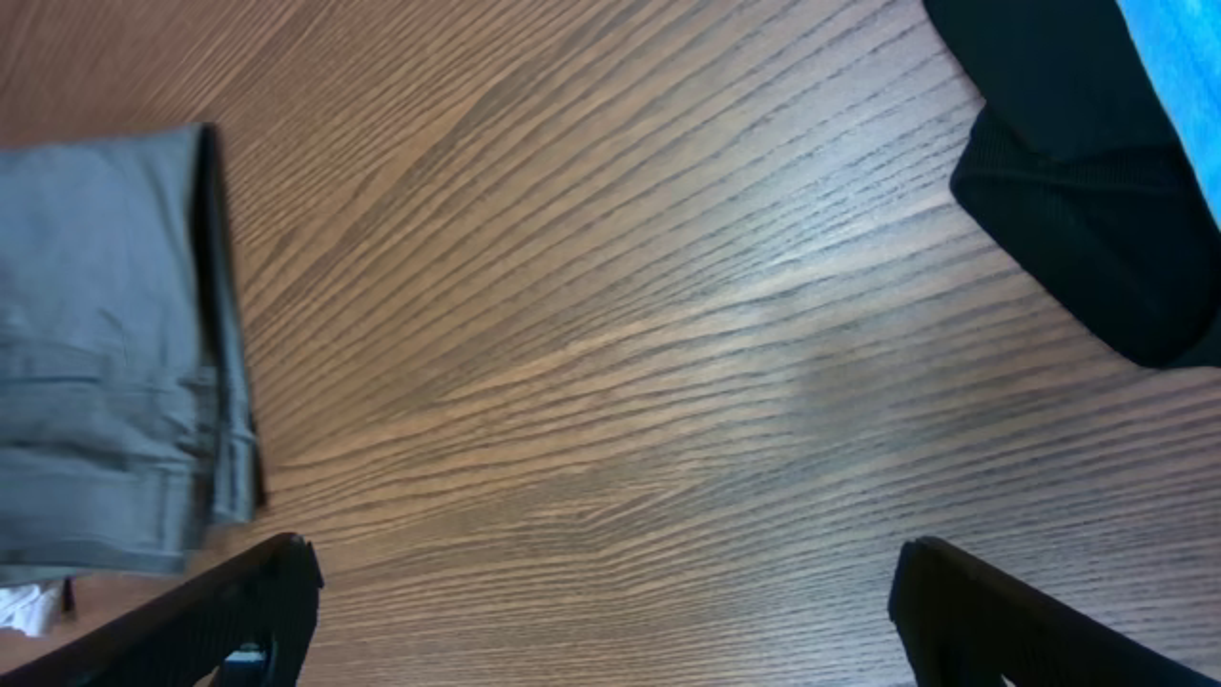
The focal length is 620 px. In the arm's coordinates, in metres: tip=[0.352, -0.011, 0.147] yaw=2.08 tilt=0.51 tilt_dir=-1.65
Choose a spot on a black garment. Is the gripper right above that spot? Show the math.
Black garment: pixel (1075, 187)
Spot straight below the gripper: (781, 376)
Error right in the image ~ 0.083 m
Error up in the image ~ 0.066 m
Image right, in the arm's axes = (cos(yaw), sin(yaw)) = (cos(2.08), sin(2.08)) = (-0.487, 0.873)
Image up, in the arm's axes = (-sin(yaw), cos(yaw)) = (-0.873, -0.487)
Move = error right * image right + error up * image up = 0.083 * (-0.487, 0.873) + 0.066 * (-0.873, -0.487) = (-0.098, 0.040) m
Goal = tip + move = (0.352, -0.011) + (-0.098, 0.040) = (0.254, 0.029) m
Distance to move = sqrt((-0.098)**2 + 0.040**2) = 0.106 m
Lined up (within 0.02 m)? 0.106 >= 0.02, so no
